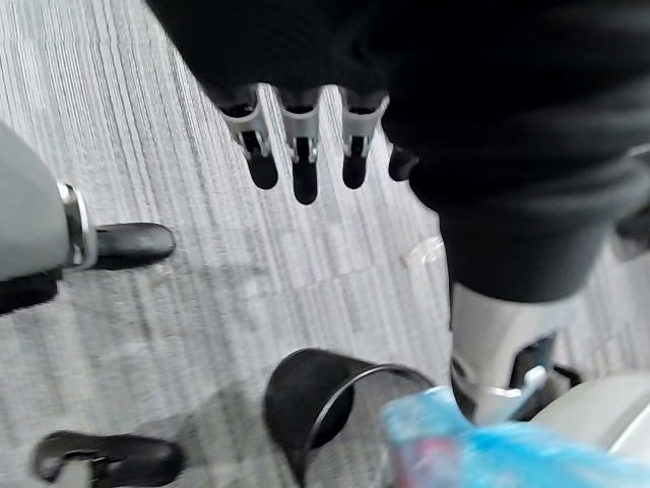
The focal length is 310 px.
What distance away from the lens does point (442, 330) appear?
70.0cm

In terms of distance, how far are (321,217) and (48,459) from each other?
1.732 feet

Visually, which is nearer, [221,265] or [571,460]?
[571,460]

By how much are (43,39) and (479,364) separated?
701 mm

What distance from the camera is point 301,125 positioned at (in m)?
0.138

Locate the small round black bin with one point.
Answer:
[310, 402]

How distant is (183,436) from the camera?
18.11 inches

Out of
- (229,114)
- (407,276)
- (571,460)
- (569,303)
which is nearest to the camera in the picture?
(569,303)

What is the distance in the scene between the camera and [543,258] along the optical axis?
0.053m

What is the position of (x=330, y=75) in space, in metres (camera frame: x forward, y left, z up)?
(0.071, 0.001, 0.041)

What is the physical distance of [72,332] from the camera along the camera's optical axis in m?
0.421

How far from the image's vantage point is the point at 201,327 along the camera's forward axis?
491mm

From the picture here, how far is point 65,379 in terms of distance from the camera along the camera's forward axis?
1.342 ft

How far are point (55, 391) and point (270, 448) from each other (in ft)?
1.053

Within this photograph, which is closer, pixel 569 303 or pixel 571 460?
pixel 569 303

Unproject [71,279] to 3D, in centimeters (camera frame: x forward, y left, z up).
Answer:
(42.7, 37.0, -3.7)

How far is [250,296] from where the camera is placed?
52.7 centimetres

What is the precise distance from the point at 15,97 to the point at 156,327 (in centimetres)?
38.8
